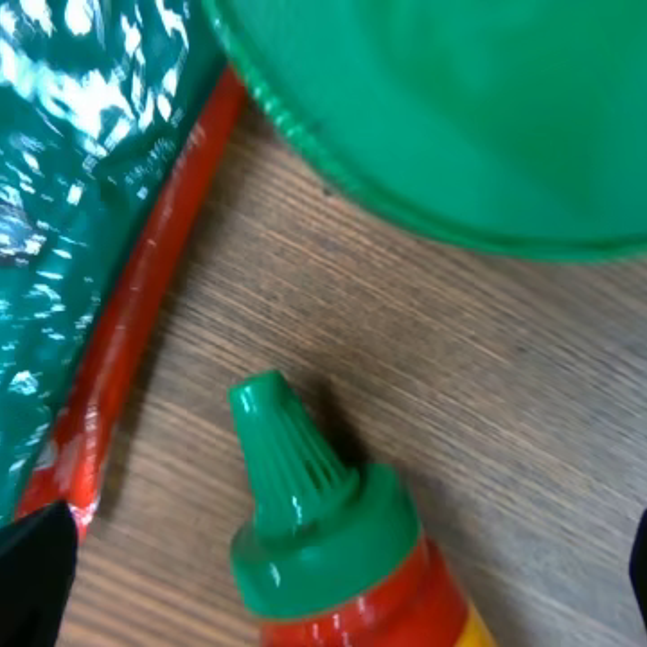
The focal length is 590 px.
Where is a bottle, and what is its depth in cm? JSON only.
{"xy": [345, 583], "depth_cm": 10.7}
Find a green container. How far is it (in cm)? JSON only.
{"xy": [549, 128], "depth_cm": 12.7}
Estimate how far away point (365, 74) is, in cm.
12.0
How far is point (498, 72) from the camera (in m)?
0.124
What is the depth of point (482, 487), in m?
0.145
